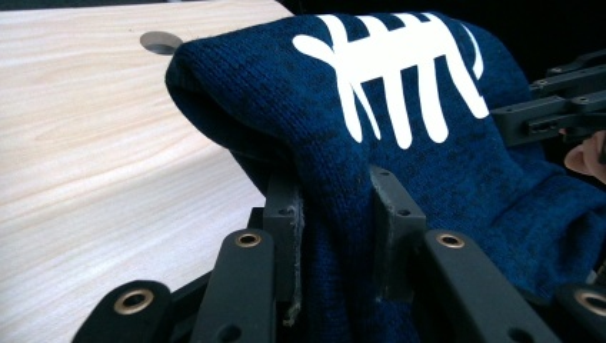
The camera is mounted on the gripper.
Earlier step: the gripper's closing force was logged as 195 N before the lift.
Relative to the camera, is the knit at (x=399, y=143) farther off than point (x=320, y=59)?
yes
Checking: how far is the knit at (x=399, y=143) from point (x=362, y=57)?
About 3.5 cm, straight-line.
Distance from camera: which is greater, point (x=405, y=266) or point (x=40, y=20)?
I think point (x=40, y=20).
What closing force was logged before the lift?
The logged closing force was 195 N.
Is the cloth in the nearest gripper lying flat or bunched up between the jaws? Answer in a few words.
Bunched up between the jaws
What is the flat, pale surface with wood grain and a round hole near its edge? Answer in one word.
Table
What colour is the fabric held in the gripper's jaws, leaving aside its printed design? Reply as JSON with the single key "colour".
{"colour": "dark blue"}
